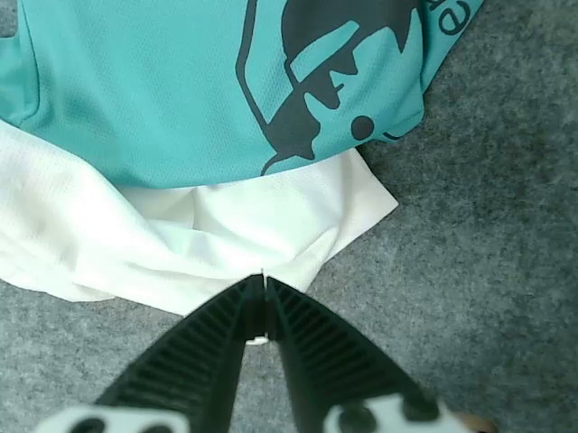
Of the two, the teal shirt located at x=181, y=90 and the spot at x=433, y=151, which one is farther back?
spot at x=433, y=151
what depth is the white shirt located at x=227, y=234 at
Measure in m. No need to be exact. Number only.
0.17
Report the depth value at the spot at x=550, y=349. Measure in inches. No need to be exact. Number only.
8
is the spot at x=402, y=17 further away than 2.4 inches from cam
yes
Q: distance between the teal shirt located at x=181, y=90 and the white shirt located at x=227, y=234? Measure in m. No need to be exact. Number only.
0.06
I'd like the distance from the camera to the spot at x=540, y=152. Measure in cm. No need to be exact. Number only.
19
